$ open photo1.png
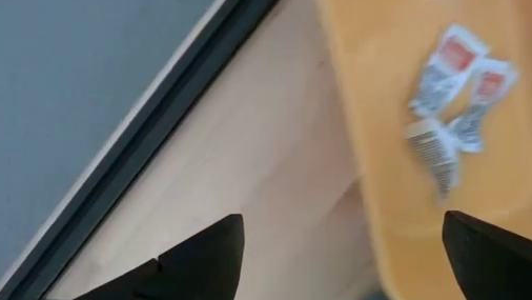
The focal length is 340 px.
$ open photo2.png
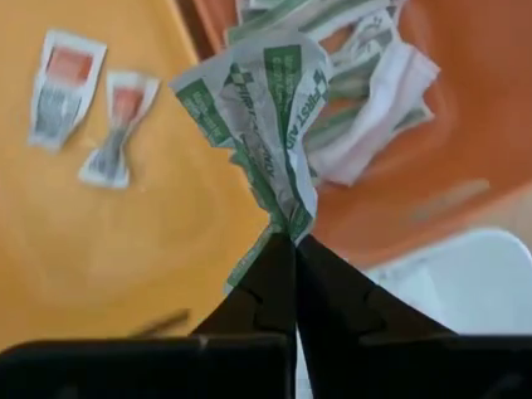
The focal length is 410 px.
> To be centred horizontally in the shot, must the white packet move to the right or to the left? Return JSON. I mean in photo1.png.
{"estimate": "left"}
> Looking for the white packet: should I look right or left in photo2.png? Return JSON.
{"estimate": "left"}
